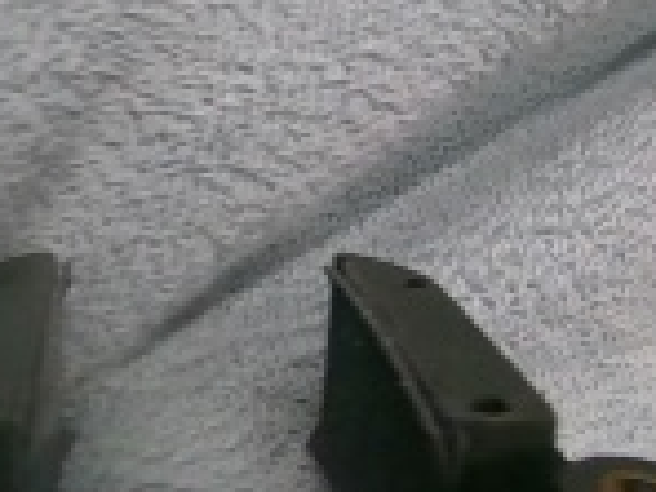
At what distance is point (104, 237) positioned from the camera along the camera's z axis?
99mm

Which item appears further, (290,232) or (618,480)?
(290,232)

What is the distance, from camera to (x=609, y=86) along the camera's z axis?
0.554 feet

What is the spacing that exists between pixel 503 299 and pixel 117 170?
0.187 feet

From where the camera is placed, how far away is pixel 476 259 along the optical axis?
0.14m

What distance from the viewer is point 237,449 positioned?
99mm

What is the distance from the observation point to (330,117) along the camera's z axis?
4.46 inches

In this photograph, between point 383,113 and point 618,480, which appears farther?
point 383,113

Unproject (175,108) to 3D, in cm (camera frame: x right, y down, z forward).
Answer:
(-1.7, -1.5, 10.5)

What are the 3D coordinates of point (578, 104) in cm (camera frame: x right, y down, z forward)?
(3.7, -2.2, 16.3)

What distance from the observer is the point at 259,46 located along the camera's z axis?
11.2 cm

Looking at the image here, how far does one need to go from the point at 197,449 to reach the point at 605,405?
5.8 cm

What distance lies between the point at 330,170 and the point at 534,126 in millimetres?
52

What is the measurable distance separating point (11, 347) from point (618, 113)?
0.12 meters

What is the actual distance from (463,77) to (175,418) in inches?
2.24

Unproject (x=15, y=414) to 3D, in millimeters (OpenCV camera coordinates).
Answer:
(-24, 13, 70)

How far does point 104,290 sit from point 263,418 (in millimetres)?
22

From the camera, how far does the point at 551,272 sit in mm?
139

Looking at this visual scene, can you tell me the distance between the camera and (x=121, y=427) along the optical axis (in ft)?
0.32

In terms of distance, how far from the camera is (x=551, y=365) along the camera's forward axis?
0.436 feet
